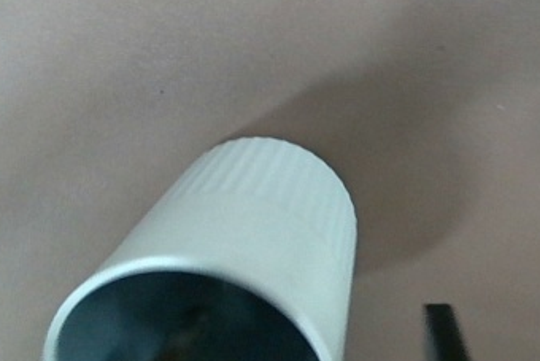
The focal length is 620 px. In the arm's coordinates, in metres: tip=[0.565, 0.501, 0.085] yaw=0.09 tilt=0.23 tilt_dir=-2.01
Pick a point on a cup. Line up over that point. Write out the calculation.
Cup: pixel (229, 264)
Where the gripper would land: (339, 260)
Gap right in the picture ≈ -0.019 m
Gap up in the picture ≈ 0.027 m
Picture right, in the arm's axes = (cos(yaw), sin(yaw)) = (cos(0.09), sin(0.09)) = (0.996, 0.090)
Picture up, in the arm's axes = (-sin(yaw), cos(yaw)) = (-0.090, 0.996)
Move = gap right × picture right + gap up × picture up = -0.019 × (0.996, 0.090) + 0.027 × (-0.090, 0.996) = (-0.021, 0.025) m
New position = tip + move = (0.565, 0.501) + (-0.021, 0.025) = (0.544, 0.526) m
Distance to move = √((-0.021)² + 0.025²) = 0.033 m
Already lined up (within 0.02 m)? 0.033 ≥ 0.02, so no
